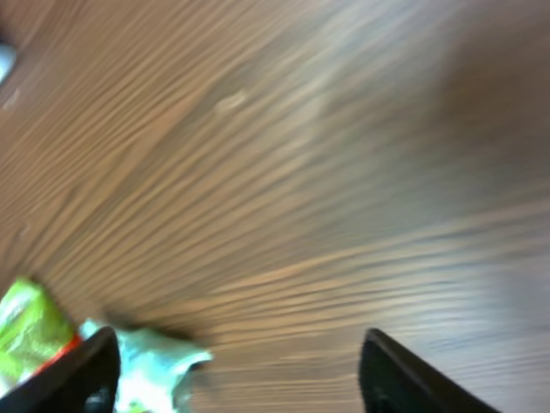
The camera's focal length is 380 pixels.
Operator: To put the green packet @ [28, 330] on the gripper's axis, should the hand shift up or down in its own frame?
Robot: down
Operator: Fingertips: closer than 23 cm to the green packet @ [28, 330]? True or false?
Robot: false
